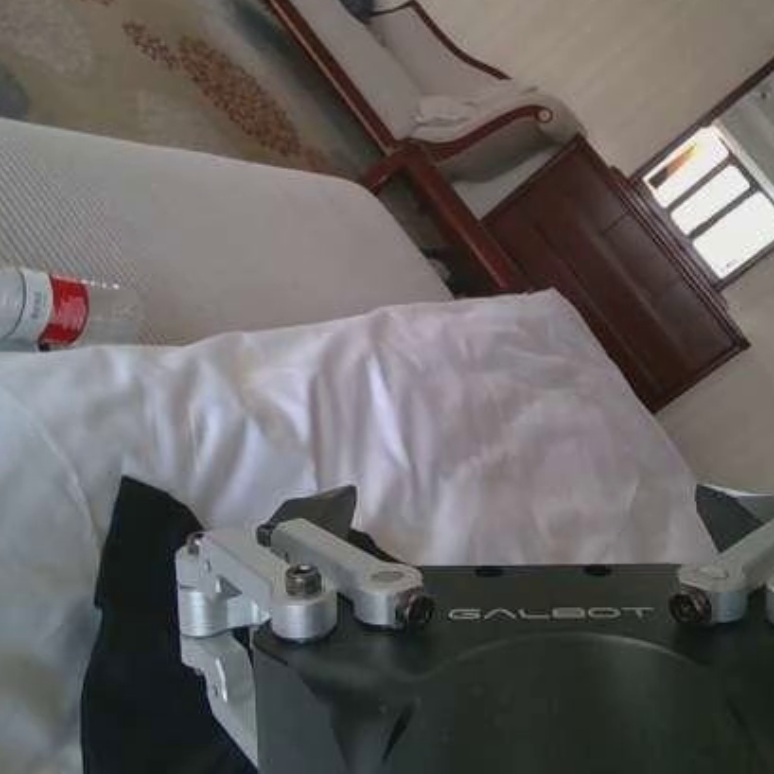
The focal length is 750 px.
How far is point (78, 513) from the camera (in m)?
0.385
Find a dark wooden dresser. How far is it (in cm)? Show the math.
Location: (583, 229)
Endpoints: (534, 176), (707, 371)
Span in the image = √((707 − 534)² + (371 − 176)²) = 261 px
Real span ≈ 112.4 cm
Distance = focal length × real span ÷ span in the image = 750 × 112.4 ÷ 261 = 323.0 cm
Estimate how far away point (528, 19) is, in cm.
366.1
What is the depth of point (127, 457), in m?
0.430
